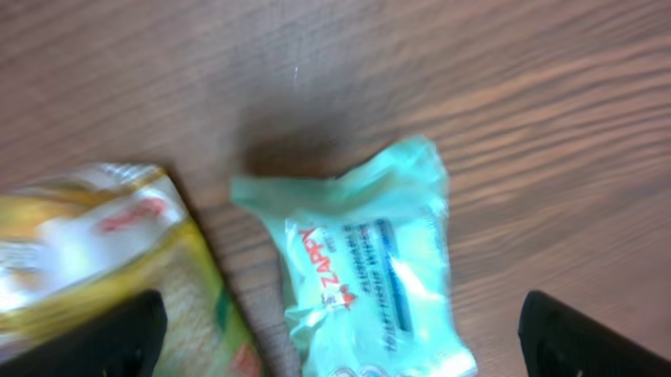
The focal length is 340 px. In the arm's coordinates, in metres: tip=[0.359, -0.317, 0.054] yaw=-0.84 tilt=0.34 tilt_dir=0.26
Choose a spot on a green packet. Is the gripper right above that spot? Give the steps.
Green packet: at (354, 224)
Spot straight below the gripper: (322, 272)
Error right in the image ≈ 0.010 m
Error up in the image ≈ 0.019 m
Image right, in the arm's axes = (cos(yaw), sin(yaw)) = (cos(-0.84), sin(-0.84)) = (0.667, -0.745)
Image up, in the arm's axes = (-sin(yaw), cos(yaw)) = (0.745, 0.667)
Move = error right * image right + error up * image up = 0.010 * (0.667, -0.745) + 0.019 * (0.745, 0.667) = (0.021, 0.005) m
Goal = tip + move = (0.359, -0.317) + (0.021, 0.005) = (0.380, -0.312) m
Length of the move = sqrt(0.021^2 + 0.005^2) = 0.022 m
Lined up (within 0.02 m)? 0.022 >= 0.02, so no
